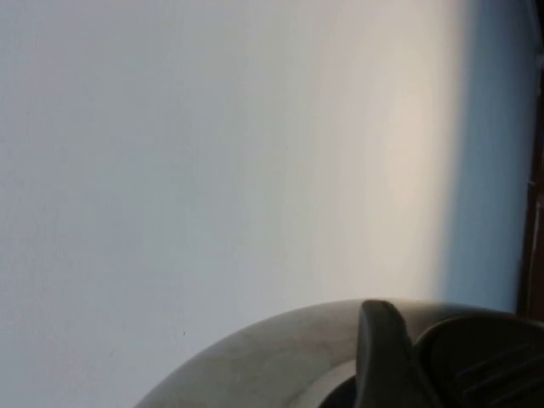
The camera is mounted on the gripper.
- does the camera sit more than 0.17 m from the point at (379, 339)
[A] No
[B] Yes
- [A]
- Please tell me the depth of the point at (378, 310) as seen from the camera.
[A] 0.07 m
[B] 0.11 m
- [B]
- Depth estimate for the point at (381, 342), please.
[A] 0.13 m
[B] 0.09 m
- [B]
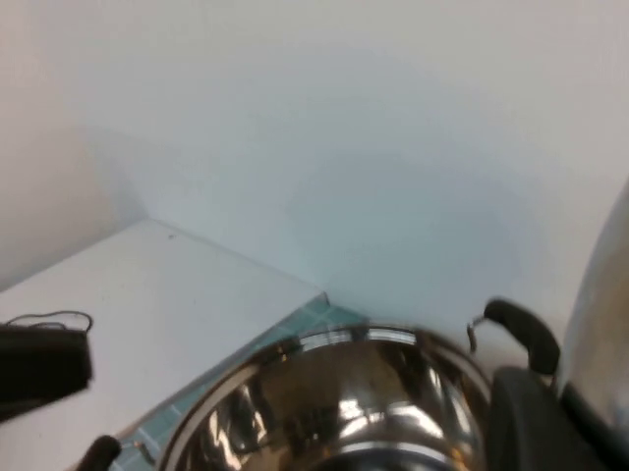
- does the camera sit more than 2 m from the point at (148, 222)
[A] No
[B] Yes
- [A]
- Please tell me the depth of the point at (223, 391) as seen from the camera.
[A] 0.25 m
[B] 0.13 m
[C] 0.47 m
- [C]
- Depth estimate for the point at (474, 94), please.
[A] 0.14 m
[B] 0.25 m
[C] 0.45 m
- [C]
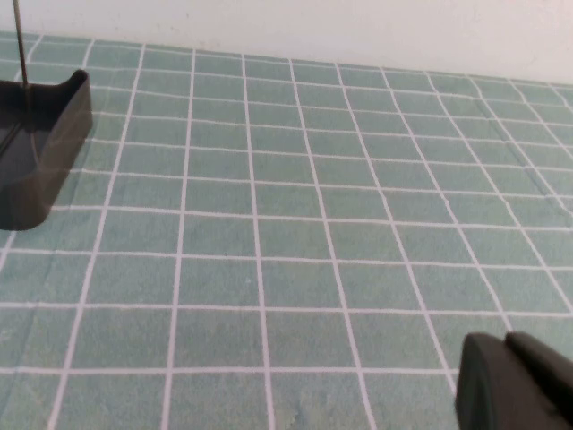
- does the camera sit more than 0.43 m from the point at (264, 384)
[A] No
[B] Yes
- [A]
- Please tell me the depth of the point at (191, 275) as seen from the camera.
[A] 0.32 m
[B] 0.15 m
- [A]
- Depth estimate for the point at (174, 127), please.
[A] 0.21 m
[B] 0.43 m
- [B]
